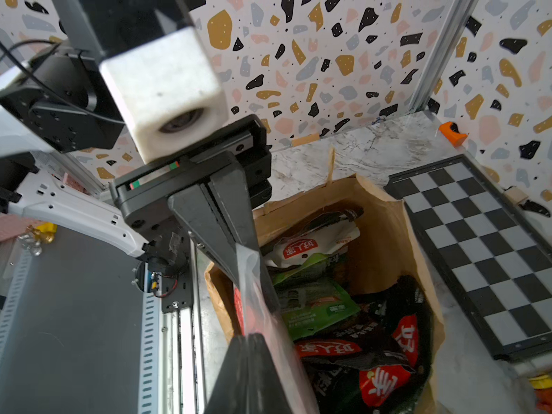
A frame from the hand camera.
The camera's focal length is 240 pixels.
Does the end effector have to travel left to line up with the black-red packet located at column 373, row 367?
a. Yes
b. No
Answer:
b
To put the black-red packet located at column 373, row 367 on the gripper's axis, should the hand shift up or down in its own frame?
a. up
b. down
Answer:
b
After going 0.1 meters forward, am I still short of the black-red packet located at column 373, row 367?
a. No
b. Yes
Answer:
a
